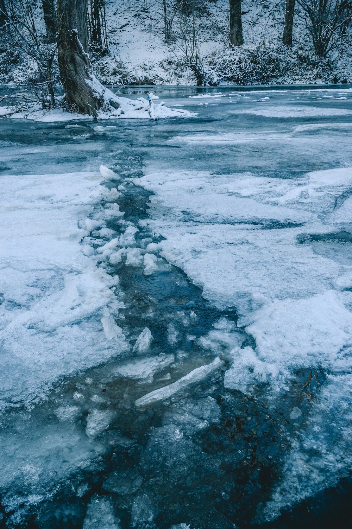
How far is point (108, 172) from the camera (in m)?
3.494
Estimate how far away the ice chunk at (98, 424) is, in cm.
113.5
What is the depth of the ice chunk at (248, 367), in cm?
130.6
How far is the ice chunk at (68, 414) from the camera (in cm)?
117.1
